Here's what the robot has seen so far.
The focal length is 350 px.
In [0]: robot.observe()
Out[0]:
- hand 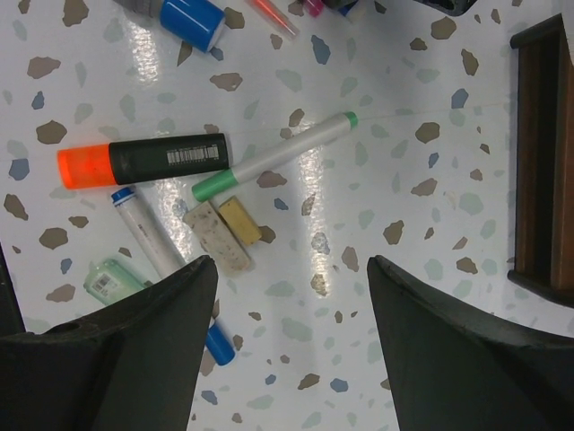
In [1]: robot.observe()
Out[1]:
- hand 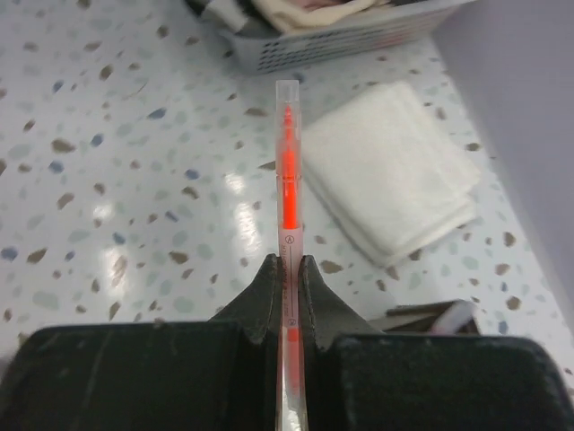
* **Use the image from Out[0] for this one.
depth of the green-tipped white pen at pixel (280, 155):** 24.4 cm
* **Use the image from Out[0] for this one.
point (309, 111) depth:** 24.5 cm
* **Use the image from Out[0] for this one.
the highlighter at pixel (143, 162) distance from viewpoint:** 22.4 cm
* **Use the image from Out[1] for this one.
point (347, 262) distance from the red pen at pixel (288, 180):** 27.2 cm
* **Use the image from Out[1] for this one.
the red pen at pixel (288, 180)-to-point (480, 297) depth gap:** 26.7 cm
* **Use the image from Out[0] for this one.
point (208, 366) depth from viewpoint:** 27.1 cm
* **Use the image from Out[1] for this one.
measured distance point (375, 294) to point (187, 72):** 35.1 cm
